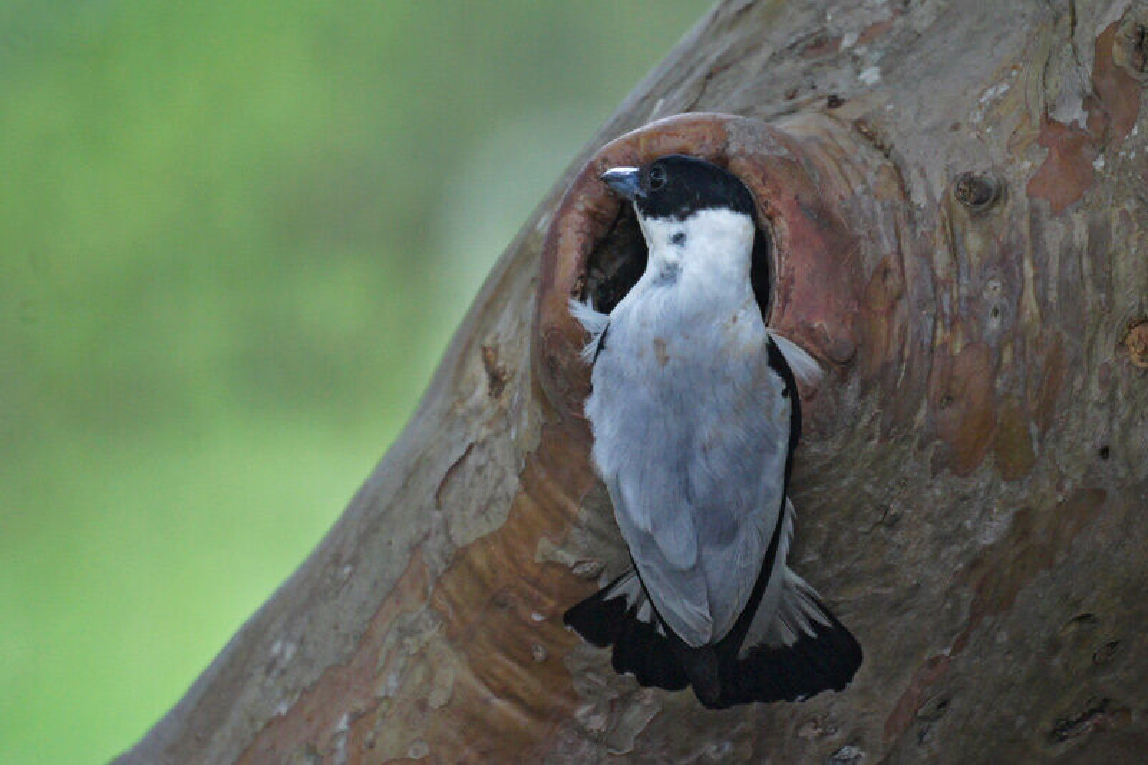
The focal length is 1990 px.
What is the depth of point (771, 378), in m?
0.570
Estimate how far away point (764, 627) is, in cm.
61.1
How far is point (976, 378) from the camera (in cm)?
61.7
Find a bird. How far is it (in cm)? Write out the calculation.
Location: (700, 455)
Opposite edges: (670, 158), (731, 705)
Size in pixels = √((731 − 670)² + (705 − 158)²) = 550 px
Actual size ≈ 16.0 cm
Distance from the camera = focal length × actual size ÷ size in pixels = 1990 × 16.0 ÷ 550 = 57.9 cm
